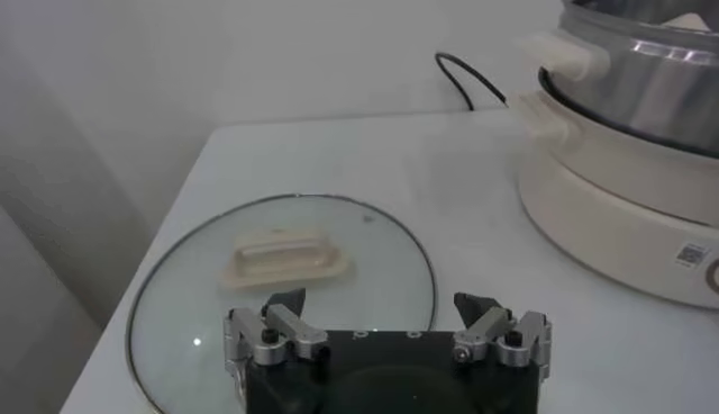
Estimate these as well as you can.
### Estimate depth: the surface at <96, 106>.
About 60.3 centimeters

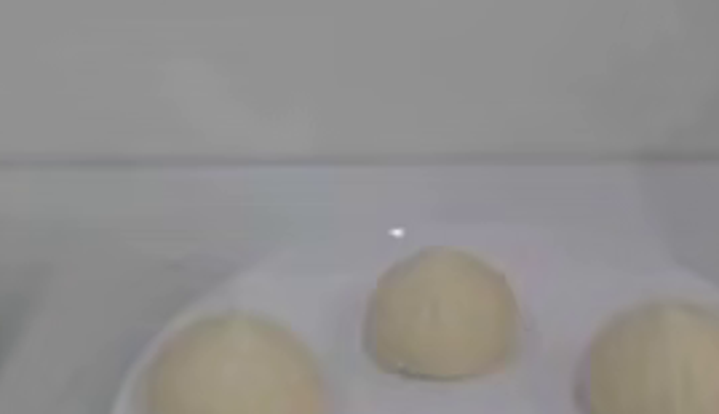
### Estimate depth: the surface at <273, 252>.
About 57.4 centimeters

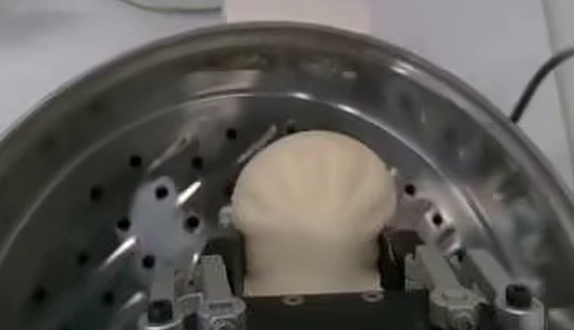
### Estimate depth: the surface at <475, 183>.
About 28.9 centimeters

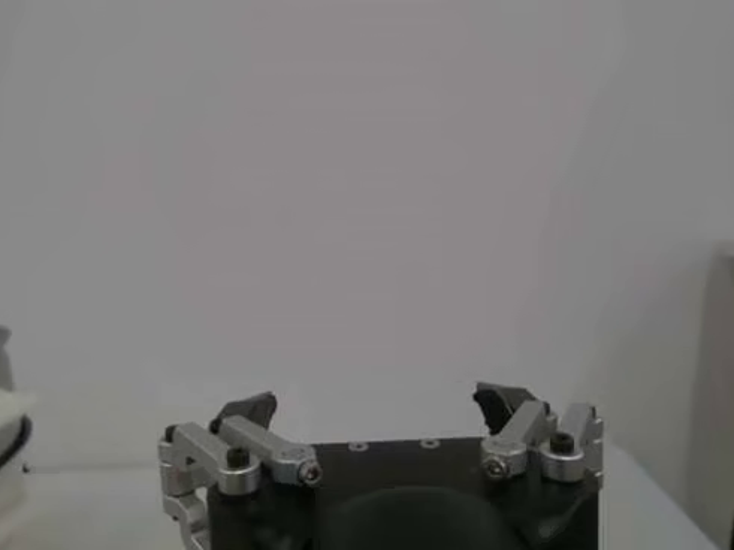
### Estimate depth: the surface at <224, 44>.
About 50.4 centimeters

